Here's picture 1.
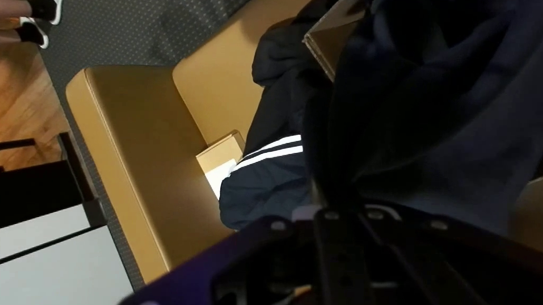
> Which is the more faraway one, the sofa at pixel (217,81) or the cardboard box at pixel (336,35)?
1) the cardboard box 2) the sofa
2) the sofa
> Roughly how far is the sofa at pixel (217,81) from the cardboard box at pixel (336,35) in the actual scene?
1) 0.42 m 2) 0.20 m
1) 0.42 m
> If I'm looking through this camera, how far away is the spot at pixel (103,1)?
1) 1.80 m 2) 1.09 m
1) 1.80 m
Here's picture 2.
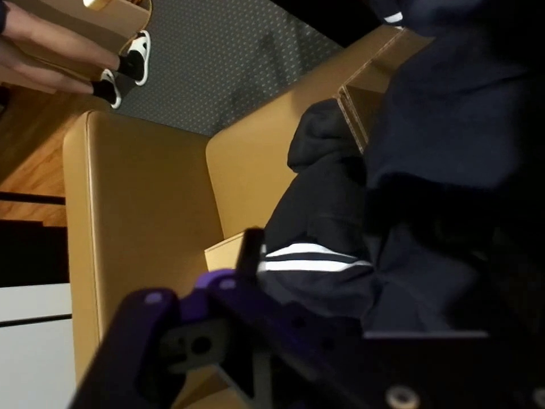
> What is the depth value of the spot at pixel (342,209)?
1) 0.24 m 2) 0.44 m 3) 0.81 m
2) 0.44 m
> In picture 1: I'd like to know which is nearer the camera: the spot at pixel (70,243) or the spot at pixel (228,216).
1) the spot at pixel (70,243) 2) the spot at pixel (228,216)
2) the spot at pixel (228,216)
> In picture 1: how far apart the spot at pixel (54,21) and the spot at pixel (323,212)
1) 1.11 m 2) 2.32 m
2) 2.32 m
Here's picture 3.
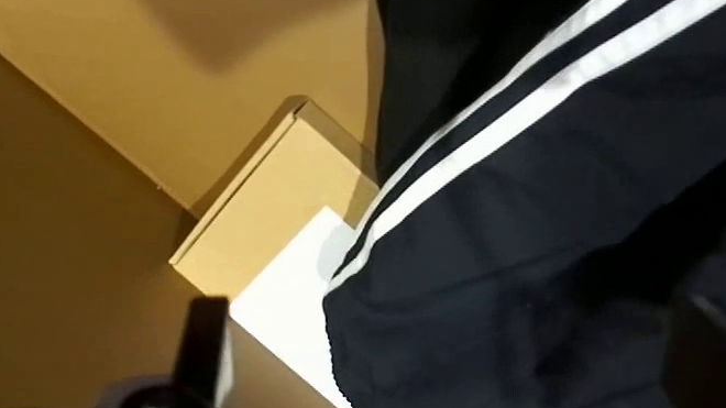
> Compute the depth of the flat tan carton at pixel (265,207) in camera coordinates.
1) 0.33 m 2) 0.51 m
2) 0.51 m
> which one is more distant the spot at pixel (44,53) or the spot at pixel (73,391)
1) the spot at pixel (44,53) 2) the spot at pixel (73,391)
1) the spot at pixel (44,53)
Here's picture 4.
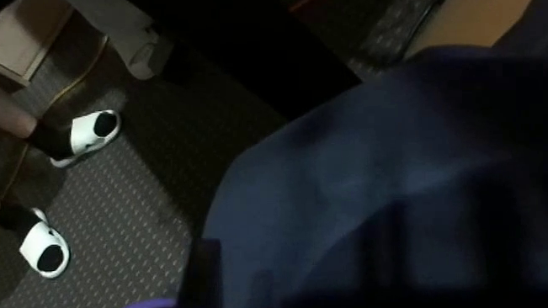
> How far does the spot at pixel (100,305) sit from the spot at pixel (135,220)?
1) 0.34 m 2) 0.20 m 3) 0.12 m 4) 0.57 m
2) 0.20 m
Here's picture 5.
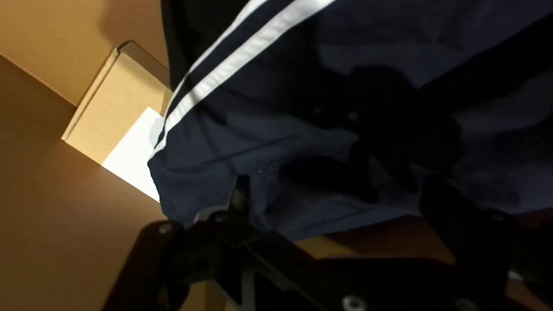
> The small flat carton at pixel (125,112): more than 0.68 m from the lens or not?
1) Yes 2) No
2) No
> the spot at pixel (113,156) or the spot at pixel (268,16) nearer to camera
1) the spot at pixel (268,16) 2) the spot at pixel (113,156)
1) the spot at pixel (268,16)
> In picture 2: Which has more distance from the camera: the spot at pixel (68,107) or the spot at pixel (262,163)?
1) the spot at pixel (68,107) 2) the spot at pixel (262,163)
1) the spot at pixel (68,107)
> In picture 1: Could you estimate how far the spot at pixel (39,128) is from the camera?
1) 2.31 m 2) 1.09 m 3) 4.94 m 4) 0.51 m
1) 2.31 m
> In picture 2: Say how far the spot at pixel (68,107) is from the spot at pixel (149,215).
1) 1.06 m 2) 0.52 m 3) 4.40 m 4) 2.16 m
4) 2.16 m
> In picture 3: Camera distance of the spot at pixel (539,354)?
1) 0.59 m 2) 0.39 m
2) 0.39 m
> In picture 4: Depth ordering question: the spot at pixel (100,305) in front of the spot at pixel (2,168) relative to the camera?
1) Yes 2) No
1) Yes
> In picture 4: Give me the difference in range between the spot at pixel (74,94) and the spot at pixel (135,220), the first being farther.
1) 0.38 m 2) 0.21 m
1) 0.38 m
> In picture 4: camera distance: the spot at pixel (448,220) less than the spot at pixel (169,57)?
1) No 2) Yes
2) Yes
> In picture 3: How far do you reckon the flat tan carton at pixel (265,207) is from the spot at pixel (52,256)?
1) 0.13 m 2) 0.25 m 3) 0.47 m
1) 0.13 m
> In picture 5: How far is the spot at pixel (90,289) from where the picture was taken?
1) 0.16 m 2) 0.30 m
2) 0.30 m
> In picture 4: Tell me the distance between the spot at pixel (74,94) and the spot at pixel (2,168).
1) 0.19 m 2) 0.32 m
2) 0.32 m
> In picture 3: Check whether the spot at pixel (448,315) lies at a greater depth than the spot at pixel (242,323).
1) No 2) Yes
1) No
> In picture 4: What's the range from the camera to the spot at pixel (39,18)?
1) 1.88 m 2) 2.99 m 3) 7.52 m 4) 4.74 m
1) 1.88 m
